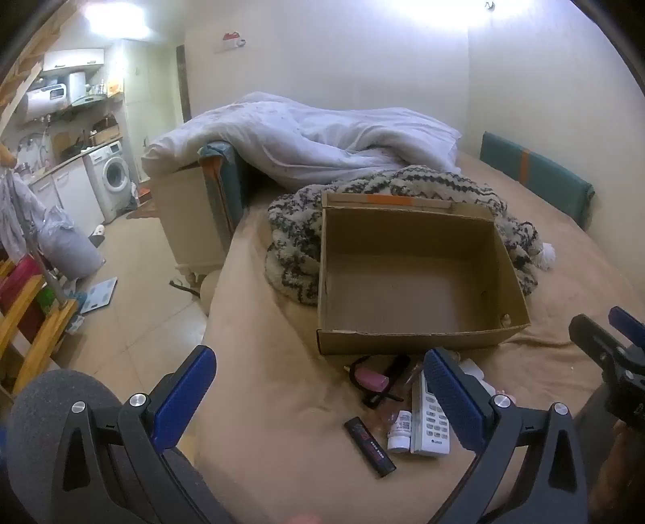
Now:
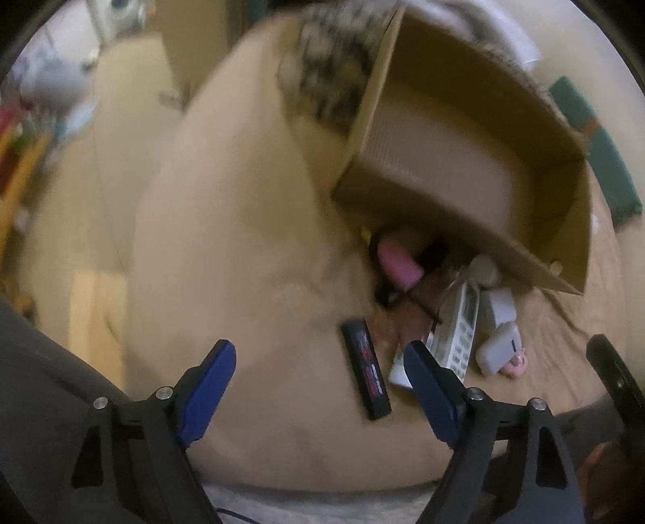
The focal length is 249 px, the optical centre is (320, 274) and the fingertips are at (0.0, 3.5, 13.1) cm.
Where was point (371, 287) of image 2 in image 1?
[359, 397]
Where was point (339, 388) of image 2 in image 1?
[353, 461]
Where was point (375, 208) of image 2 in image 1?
[346, 351]
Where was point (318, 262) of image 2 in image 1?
[321, 392]
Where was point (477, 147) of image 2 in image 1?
[416, 271]
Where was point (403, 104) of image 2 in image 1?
[350, 270]
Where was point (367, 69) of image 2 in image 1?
[318, 259]
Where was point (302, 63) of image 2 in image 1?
[280, 265]
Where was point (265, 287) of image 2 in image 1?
[291, 414]
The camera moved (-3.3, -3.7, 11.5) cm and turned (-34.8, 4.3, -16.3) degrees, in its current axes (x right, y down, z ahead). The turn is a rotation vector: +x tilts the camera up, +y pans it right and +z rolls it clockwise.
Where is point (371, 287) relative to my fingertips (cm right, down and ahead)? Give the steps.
Same point in image 1: (359, 397)
Lens distortion: noticeable, but triangulation still works here
Corrected for the turn = (359, 397) rotated by (34.8, -4.3, 16.3) degrees = (325, 241)
Parallax in x = 325 - 371 = -46 px
Pixels from centre = 325 - 320 = 5 px
Depth = (focal length * move right - pixels from centre * move ahead) / parallax = (249 * (-3.3) - 5 * 11.5) / (-46) = (-821.7 - 57.5) / (-46) = -879.2 / (-46) = 19.1 cm
Right of the camera = (x - centre x) * depth / focal length = (371 - 320) * 19.1 / 249 = 3.9 cm
Down from the camera = (y - centre y) * depth / focal length = (287 - 274) * 19.1 / 249 = 1.0 cm
From the fingertips = (right, down, depth) - fingertips = (3.9, 1.0, 19.1) - (0.0, 3.5, 13.1) = (3.9, -2.5, 6.0) cm
Would the fingertips close on that exact spot? no
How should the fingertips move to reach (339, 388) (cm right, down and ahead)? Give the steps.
Same point in image 1: (353, 461)
Lens distortion: too large to triangulate
Estimated depth: about 16.5 cm
Right of the camera: about 1.4 cm
Down from the camera: about 8.2 cm
From the fingertips = (right, down, depth) - fingertips = (1.4, 8.2, 16.5) - (0.0, 3.5, 13.1) = (1.4, 4.7, 3.4) cm
Would the fingertips close on that exact spot? no
